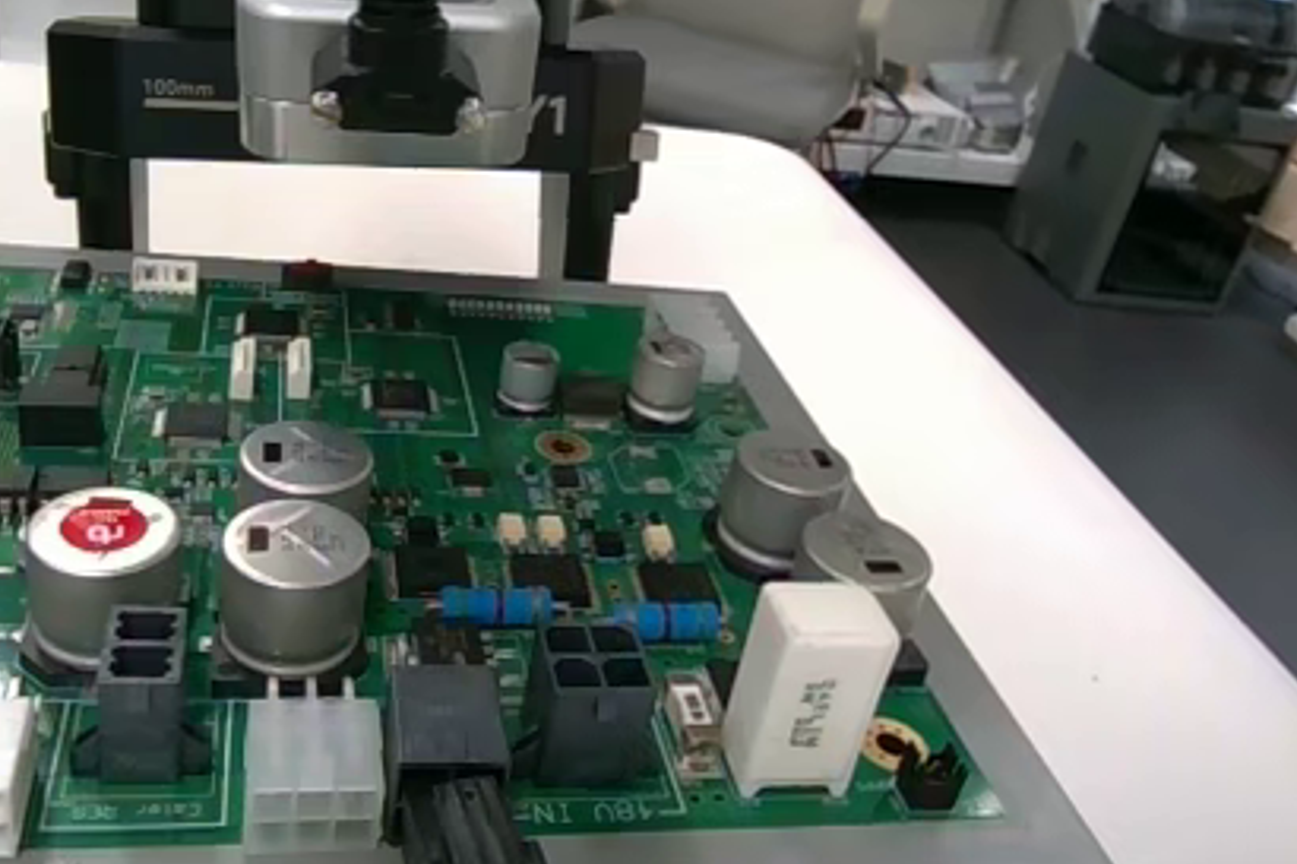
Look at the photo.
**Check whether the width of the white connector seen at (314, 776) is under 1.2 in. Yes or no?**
Yes

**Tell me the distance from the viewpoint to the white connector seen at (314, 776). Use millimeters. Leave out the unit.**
125

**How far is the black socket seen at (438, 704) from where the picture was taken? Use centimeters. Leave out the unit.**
13.2

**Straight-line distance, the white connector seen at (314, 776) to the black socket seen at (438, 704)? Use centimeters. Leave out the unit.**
1.5

